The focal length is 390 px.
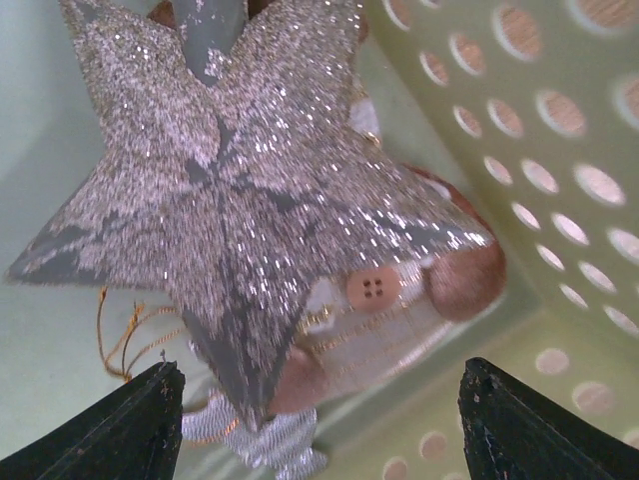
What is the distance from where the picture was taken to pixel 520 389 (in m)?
0.07

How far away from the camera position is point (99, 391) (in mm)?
126

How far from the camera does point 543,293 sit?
0.430 feet

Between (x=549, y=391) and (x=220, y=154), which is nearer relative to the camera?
(x=220, y=154)

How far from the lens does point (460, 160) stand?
115 mm

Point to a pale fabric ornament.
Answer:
(374, 331)

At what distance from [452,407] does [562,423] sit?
0.262 ft

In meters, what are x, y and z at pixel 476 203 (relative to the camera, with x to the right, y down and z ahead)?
(0.049, -0.013, 0.120)

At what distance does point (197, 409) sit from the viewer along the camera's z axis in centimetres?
13.1

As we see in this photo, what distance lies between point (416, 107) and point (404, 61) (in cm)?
1.4

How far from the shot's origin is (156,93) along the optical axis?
2.88 inches

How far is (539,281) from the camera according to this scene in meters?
0.13

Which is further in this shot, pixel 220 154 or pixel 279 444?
pixel 279 444

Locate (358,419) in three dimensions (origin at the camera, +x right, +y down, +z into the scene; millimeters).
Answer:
(15, 62, 139)

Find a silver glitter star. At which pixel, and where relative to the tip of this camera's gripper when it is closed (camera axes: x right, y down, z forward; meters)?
[231, 200], offset (-0.018, -0.043, -0.020)

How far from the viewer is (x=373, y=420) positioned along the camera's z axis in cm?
13.9

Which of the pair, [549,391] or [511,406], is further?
[549,391]

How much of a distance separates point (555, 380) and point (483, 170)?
86 mm
